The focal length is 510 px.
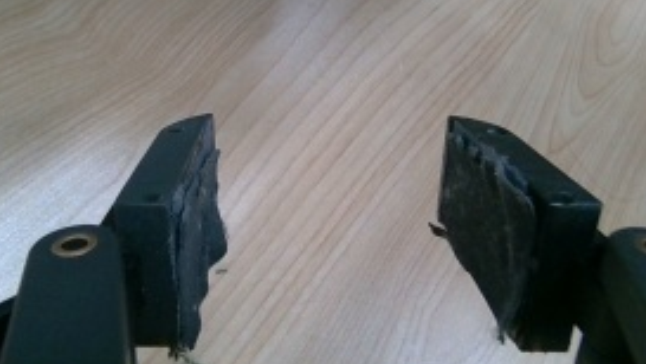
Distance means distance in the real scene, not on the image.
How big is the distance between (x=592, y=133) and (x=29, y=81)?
10.03 inches

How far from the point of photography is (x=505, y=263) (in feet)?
0.292

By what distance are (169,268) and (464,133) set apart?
6.1 cm

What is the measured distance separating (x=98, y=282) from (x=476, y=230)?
67 mm

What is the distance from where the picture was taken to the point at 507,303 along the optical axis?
0.088m

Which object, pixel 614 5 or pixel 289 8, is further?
pixel 614 5

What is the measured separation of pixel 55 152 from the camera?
16.1cm

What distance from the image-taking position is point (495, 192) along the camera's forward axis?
91mm

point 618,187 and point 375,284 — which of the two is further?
point 618,187

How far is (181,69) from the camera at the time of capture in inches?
7.38

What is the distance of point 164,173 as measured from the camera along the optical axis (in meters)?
0.081

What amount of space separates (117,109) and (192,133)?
0.092m

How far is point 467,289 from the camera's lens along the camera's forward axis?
0.207 m

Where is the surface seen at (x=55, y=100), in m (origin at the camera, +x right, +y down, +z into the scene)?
(-0.091, -0.028, 0.165)

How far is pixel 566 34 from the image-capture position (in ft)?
0.935

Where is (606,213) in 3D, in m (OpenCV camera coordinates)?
(0.131, 0.014, 0.251)

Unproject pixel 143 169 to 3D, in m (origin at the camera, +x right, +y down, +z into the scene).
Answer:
(-0.030, -0.002, 0.083)

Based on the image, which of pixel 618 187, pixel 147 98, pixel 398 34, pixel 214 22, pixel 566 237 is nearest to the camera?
pixel 566 237

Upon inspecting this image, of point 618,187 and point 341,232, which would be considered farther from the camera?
point 618,187

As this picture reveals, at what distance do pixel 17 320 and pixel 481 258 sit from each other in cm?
7.5

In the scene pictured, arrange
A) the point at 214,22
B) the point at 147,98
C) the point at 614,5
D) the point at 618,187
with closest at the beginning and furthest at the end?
the point at 147,98
the point at 214,22
the point at 618,187
the point at 614,5

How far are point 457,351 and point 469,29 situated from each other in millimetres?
151

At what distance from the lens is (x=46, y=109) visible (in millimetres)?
163
